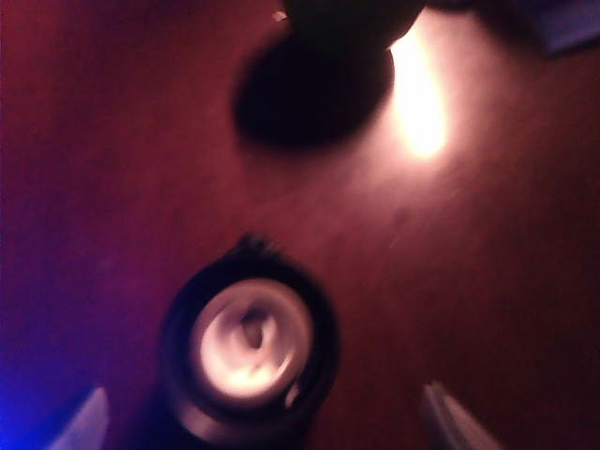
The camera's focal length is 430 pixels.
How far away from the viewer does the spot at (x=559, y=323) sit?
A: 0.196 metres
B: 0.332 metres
A: 0.196 metres
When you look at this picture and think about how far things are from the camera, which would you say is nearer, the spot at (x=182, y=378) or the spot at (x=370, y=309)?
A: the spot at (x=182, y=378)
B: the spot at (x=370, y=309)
A: the spot at (x=182, y=378)
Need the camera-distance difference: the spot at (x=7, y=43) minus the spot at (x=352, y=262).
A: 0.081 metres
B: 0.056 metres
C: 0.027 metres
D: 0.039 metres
B: 0.056 metres
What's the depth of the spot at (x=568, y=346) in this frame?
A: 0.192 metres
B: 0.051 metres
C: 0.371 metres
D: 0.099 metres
A: 0.192 metres
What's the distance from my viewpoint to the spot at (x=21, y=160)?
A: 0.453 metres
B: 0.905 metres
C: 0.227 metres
C: 0.227 metres
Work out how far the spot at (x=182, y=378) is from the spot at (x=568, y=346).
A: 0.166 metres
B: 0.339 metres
A: 0.166 metres
